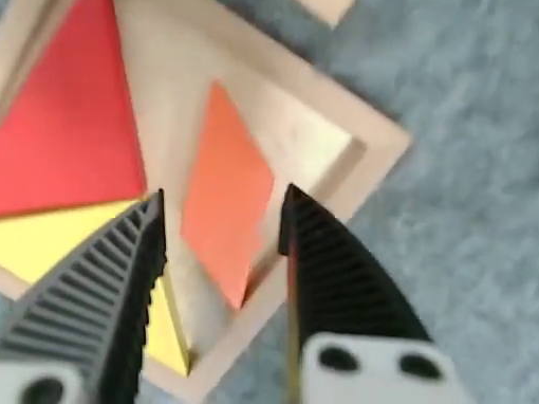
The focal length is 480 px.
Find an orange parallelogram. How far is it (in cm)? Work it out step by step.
Pixel: (227, 187)
Edge pixels: (188, 188), (268, 204)
Span in the image = √((268 - 188)² + (204 - 188)²) = 82 px
True span ≈ 2.6 cm
Distance = focal length × true span / span in the image = 480 × 2.6 / 82 = 15.2 cm
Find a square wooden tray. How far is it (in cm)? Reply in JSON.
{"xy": [197, 7], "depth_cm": 13.0}
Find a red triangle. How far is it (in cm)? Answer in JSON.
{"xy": [59, 118], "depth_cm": 14.3}
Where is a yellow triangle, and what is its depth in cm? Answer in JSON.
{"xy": [49, 239], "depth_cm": 15.6}
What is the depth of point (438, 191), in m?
0.146
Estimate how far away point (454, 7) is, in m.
0.129
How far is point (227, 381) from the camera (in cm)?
17.4
